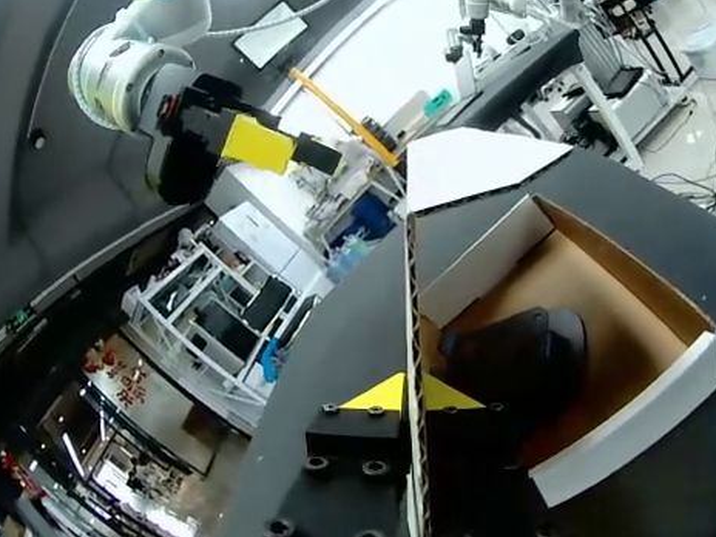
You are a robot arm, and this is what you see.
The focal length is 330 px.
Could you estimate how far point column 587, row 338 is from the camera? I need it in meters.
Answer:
~0.141 m
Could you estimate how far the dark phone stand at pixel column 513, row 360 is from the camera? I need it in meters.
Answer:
~0.156 m
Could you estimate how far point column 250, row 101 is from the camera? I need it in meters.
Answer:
~4.275 m
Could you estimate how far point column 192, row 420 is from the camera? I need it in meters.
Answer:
~3.469 m
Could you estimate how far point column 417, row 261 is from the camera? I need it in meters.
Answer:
~0.456 m
